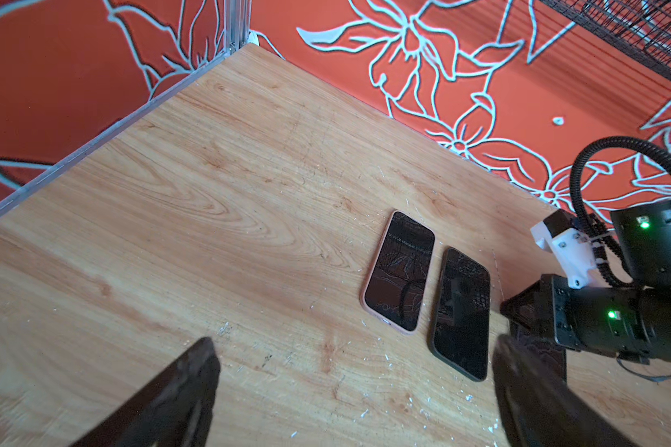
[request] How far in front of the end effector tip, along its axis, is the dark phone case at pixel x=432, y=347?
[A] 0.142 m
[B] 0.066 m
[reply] A
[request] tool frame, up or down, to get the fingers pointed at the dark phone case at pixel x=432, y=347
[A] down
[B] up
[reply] A
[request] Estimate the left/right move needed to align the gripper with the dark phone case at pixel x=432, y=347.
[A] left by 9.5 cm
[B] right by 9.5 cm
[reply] B
